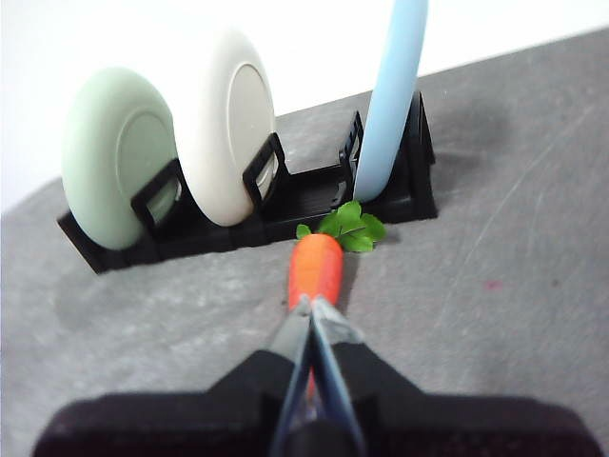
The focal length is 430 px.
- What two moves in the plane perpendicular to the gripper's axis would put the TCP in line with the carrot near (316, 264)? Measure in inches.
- 0.1in to the right / 2.8in down
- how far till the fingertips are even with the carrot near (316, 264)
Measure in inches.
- About 6.9in
